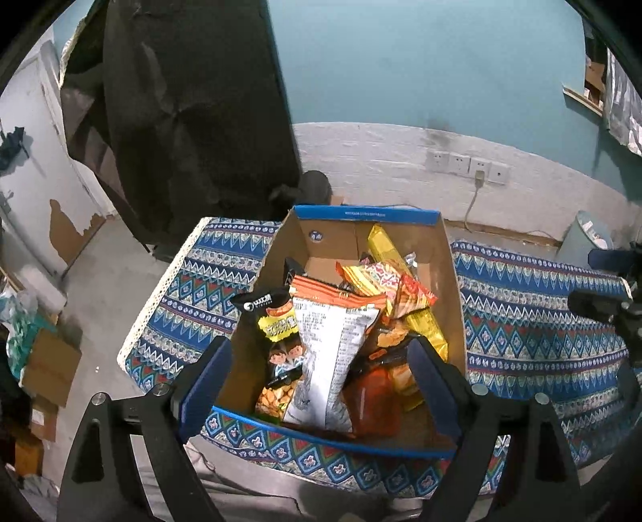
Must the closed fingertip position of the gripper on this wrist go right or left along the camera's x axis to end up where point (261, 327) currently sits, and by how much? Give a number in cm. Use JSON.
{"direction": "left", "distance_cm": 5.6}

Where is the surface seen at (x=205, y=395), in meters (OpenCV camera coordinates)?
(-0.042, 0.046, 0.076)

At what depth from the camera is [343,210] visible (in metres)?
0.357

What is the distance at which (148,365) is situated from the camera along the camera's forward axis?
1.088ft

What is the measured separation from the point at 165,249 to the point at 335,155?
2.916ft

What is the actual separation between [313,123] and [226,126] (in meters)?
0.399

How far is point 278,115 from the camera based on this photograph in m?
0.714

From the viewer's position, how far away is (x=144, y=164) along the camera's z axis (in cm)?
45.9

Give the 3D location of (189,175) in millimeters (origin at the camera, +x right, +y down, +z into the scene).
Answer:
(-315, -231, 505)

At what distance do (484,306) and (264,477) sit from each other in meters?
0.730

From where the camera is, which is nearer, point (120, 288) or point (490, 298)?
point (490, 298)

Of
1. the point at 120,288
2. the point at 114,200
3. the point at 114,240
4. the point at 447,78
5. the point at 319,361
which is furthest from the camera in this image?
the point at 114,240

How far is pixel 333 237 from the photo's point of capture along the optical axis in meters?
0.404

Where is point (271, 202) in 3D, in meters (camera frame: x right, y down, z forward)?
(-0.168, -0.235, 0.820)

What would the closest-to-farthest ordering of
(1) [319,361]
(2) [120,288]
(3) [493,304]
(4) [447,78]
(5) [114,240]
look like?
(1) [319,361], (3) [493,304], (4) [447,78], (2) [120,288], (5) [114,240]

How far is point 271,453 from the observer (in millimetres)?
239

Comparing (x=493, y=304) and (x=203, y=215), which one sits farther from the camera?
(x=203, y=215)

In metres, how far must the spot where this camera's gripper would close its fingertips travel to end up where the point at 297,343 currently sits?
0.127

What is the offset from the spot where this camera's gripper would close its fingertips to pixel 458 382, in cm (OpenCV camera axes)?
(5.0, 0.5, -5.9)

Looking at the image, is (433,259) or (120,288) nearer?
(433,259)

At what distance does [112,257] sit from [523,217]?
234.0 cm

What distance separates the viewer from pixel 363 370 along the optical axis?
24.0cm

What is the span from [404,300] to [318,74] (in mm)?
804

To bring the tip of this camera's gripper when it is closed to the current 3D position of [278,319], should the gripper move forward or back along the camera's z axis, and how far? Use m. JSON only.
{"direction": "forward", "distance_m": 0.114}

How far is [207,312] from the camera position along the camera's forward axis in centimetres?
40.9

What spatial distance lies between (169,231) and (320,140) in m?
0.634

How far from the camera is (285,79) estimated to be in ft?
2.224
